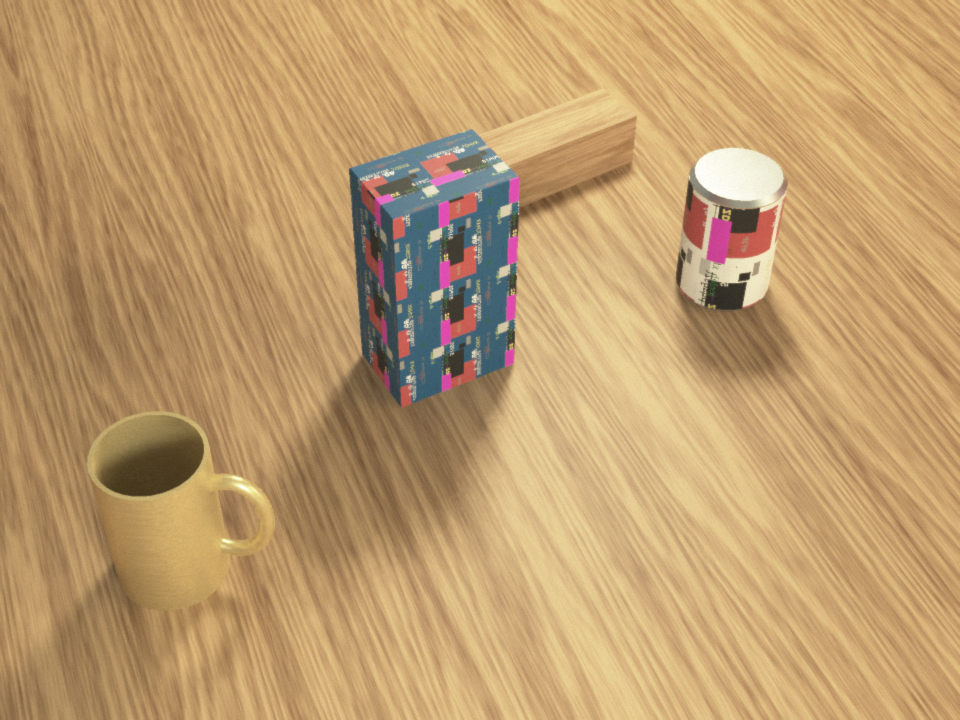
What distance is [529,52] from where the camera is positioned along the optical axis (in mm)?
1398

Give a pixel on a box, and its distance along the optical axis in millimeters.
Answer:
[436,264], 971 millimeters

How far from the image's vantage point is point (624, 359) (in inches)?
42.75

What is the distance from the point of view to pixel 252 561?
944mm

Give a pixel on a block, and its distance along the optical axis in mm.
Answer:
(566, 144), 1206 mm

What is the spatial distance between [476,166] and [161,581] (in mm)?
343

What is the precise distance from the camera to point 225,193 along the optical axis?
123.2 centimetres

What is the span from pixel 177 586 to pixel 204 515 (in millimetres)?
56

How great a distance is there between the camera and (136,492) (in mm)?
929

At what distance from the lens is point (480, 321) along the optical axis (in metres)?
1.031

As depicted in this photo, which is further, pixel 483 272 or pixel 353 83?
pixel 353 83

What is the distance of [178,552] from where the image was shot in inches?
34.63

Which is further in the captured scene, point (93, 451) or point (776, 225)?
point (776, 225)

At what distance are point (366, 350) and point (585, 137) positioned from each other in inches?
11.40

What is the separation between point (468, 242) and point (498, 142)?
0.255 m

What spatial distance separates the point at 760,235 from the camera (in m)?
1.072

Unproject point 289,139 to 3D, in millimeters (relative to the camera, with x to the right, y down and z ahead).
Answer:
(-173, -200, 1290)

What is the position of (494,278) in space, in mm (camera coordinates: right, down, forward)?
(10, -58, 1010)
